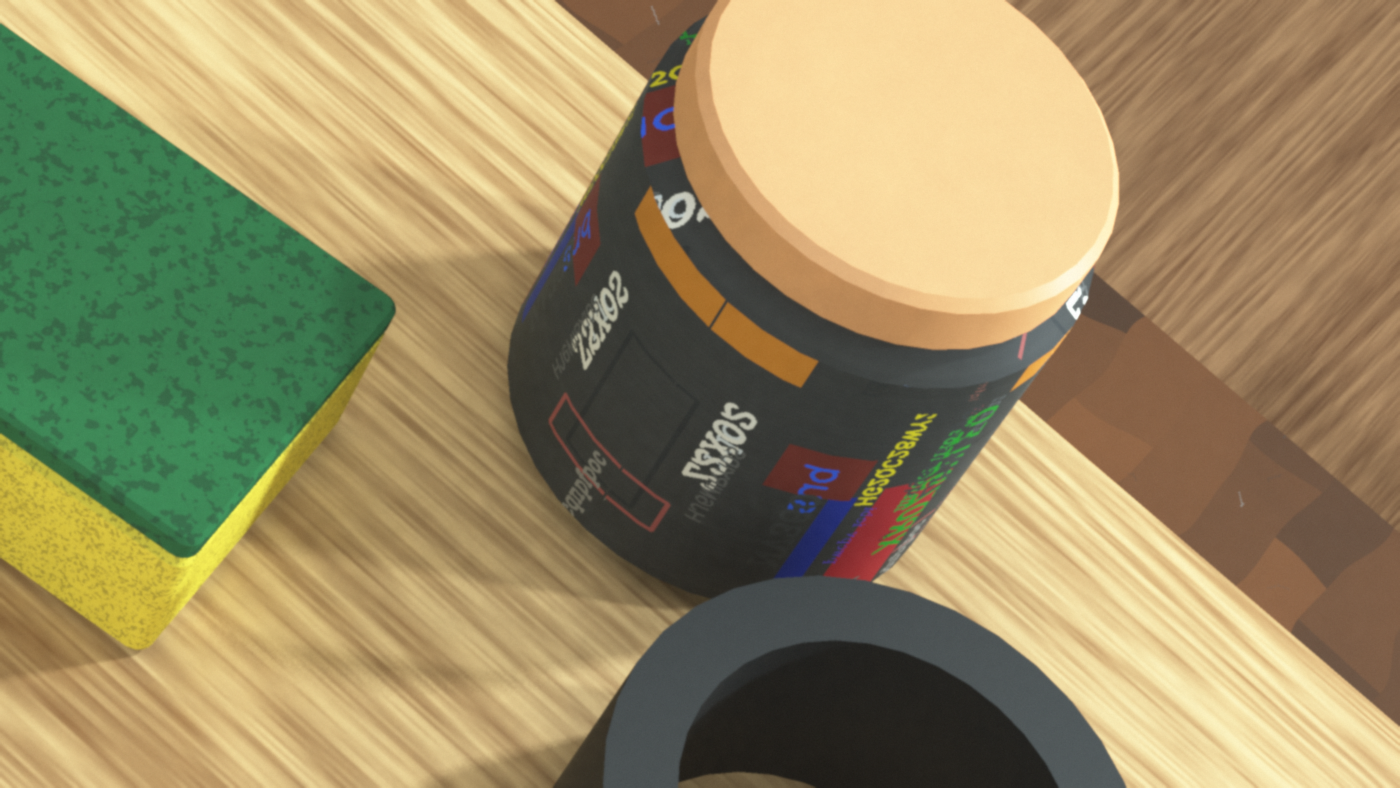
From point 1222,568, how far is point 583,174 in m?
0.561

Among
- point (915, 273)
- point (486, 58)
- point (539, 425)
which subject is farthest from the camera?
point (486, 58)

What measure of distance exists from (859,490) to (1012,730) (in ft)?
0.175

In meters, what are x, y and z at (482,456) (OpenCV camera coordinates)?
(-0.042, 0.012, 0.834)

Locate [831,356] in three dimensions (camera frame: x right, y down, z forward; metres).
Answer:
(0.023, -0.007, 0.768)

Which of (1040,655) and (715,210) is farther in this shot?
(1040,655)

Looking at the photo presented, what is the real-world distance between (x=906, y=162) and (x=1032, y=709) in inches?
3.98

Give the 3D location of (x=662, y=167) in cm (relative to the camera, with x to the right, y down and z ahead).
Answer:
(-0.7, -4.0, 77.8)

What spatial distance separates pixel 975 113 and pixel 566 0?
662 mm

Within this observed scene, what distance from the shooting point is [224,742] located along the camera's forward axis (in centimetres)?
77.6

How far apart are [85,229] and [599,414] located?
101 mm

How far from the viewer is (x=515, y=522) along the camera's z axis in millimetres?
828

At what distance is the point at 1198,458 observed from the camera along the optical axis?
1.424 metres

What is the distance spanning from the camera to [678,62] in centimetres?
79.3

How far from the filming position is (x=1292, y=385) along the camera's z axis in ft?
9.067

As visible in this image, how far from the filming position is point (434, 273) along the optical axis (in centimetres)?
85.5

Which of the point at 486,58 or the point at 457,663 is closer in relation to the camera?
the point at 457,663

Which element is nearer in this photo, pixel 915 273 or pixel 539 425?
pixel 915 273

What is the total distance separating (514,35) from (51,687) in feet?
0.641

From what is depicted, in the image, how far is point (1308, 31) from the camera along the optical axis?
295.9 cm

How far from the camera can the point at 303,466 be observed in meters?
0.817

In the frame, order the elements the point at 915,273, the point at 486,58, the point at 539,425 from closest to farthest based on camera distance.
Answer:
the point at 915,273, the point at 539,425, the point at 486,58

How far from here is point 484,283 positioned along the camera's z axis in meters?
0.858
